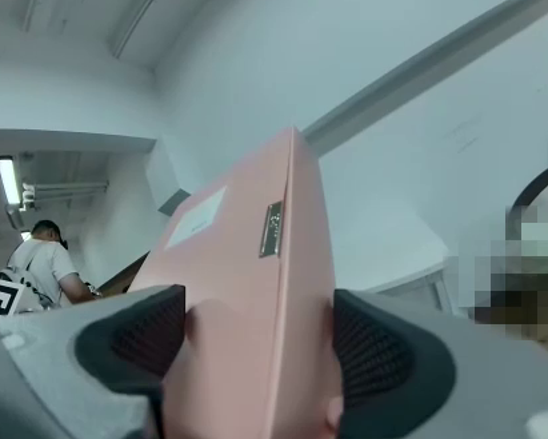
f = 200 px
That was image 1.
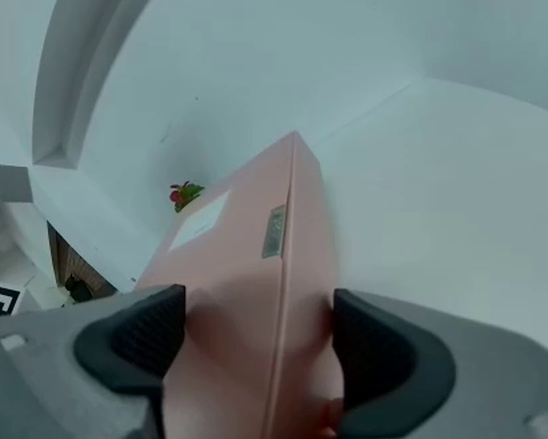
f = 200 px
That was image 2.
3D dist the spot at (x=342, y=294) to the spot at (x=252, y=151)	48.6 centimeters
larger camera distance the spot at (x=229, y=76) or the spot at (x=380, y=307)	the spot at (x=229, y=76)
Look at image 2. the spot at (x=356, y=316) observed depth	7.4 centimeters
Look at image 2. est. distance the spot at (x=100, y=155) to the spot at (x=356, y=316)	98.6 centimeters
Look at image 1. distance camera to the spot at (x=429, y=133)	93.1 centimeters
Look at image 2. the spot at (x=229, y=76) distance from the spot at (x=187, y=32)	16.1 centimeters
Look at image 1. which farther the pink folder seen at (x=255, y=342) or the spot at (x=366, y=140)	the spot at (x=366, y=140)
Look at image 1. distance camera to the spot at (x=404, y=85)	92.6 centimeters
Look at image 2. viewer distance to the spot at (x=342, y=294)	8.8 centimeters
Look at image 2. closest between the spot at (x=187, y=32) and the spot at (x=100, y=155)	the spot at (x=187, y=32)
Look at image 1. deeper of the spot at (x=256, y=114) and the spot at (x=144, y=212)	the spot at (x=144, y=212)
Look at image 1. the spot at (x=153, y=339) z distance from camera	6.7 centimeters
